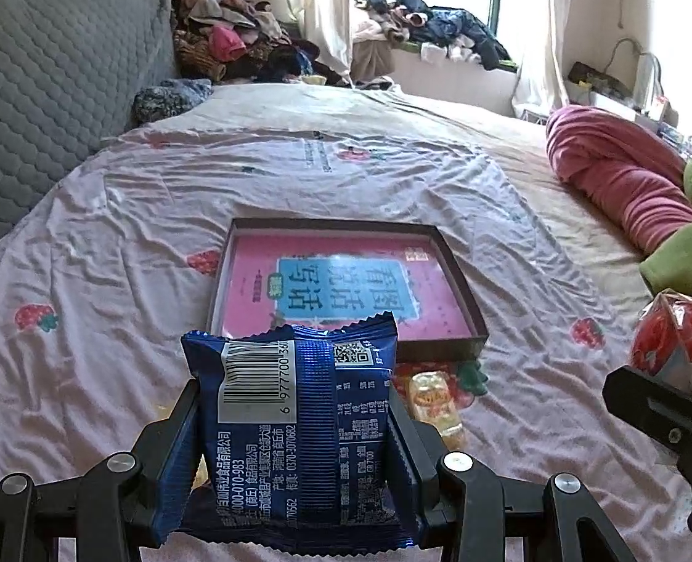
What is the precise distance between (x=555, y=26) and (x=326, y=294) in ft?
9.653

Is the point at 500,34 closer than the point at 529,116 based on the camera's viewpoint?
No

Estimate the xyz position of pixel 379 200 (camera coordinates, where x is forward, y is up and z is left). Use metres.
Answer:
(0.650, 0.139, -0.059)

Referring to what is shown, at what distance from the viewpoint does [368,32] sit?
2.241 meters

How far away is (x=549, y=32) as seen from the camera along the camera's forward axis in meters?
2.080

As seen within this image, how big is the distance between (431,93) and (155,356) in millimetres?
2861

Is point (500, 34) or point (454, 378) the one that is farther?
point (500, 34)

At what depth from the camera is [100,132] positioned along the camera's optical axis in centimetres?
85.5

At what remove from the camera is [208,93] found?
1305 millimetres

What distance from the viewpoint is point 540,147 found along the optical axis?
1.203m

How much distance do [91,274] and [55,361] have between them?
0.161m

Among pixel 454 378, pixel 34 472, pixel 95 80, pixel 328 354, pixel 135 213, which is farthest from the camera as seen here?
pixel 95 80

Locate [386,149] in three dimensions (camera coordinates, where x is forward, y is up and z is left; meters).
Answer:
(0.887, 0.317, -0.103)

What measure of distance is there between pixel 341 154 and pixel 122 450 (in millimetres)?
731

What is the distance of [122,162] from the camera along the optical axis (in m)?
0.695

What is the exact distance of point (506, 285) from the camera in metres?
0.523

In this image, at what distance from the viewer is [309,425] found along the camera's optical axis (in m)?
0.097

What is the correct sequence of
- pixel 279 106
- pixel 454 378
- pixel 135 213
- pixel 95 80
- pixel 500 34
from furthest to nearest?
pixel 500 34 → pixel 279 106 → pixel 95 80 → pixel 135 213 → pixel 454 378

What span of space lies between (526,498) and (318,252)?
473 millimetres

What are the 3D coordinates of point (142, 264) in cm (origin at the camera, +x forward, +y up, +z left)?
(46.4, 2.3, 27.5)

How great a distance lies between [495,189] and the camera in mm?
778

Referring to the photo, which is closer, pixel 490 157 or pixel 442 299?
pixel 442 299

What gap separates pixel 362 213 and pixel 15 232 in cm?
59.5
